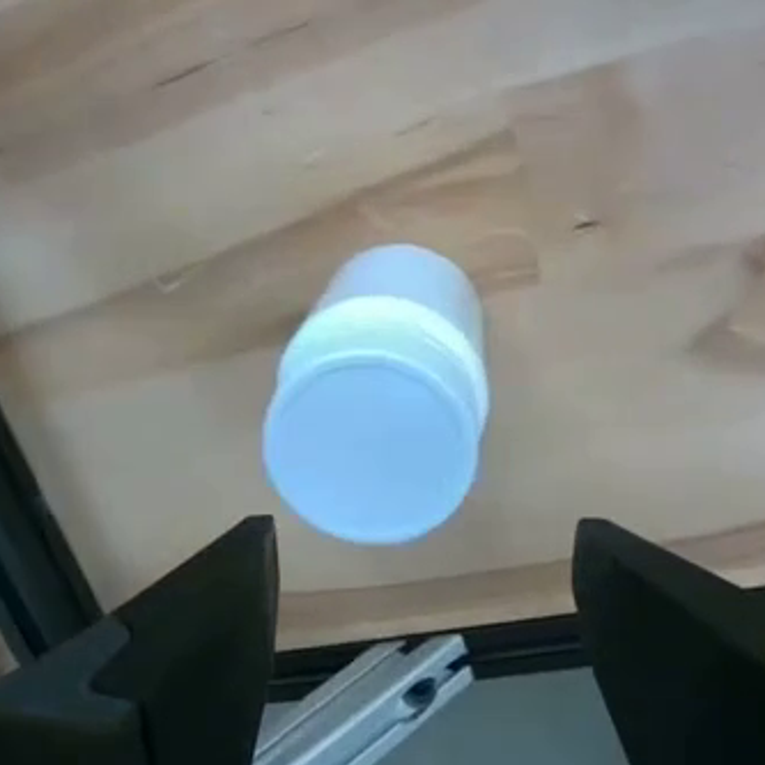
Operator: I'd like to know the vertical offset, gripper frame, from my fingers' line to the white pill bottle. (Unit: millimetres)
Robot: Moving 17 mm up aligns it.
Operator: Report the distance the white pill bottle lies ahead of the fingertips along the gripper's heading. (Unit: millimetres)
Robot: Approximately 12 mm.
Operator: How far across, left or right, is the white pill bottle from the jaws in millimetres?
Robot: Something like 7 mm to the left.
